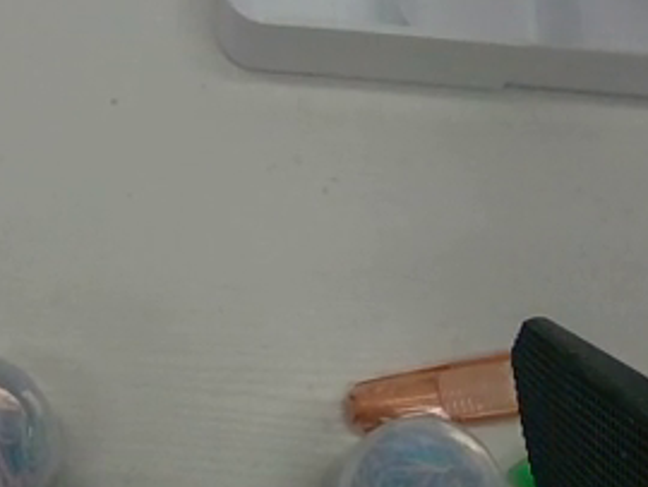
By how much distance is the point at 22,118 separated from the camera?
1.321 ft

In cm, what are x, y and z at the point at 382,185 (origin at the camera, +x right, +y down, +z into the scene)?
(2.6, -2.6, 42.0)

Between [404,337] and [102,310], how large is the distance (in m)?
0.127

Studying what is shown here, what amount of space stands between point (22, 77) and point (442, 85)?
19.1 cm

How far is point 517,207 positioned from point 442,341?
0.073m

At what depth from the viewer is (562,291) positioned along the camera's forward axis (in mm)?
418

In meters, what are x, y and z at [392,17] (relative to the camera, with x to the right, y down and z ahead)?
(0.031, -0.105, 0.437)

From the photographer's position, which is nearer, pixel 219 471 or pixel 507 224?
pixel 219 471

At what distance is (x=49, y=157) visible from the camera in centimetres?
39.9

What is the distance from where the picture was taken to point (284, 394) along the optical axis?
1.257ft

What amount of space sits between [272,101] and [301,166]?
3.4 cm

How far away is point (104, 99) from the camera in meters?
0.412

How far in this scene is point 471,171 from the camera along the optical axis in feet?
1.410

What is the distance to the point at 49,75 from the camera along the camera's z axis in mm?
411

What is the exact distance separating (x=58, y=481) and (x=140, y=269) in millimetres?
91

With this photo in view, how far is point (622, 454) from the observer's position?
108 millimetres

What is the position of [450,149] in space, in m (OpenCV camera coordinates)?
(0.057, -0.043, 0.432)

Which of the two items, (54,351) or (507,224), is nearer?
(54,351)

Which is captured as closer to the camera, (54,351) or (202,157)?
(54,351)

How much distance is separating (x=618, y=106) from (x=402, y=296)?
14.7 centimetres

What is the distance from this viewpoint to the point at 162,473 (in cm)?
36.5
